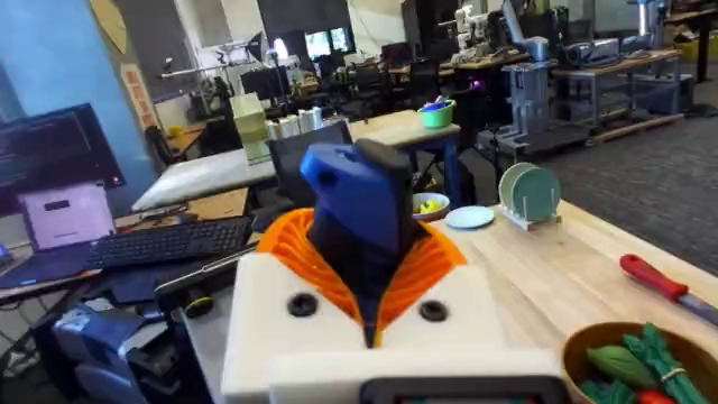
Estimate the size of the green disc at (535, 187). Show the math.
Physical size ≈ 11.2 cm
Edge pixels: (535, 168), (535, 220)
Size in pixels = 220 − 168 = 52 px
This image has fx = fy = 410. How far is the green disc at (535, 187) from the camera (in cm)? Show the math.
Depth = focal length × physical size ÷ size in pixels = 410 × 11.2 ÷ 52 = 88.3 cm
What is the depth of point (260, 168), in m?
2.328
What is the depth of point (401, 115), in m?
2.972
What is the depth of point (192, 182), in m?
2.340
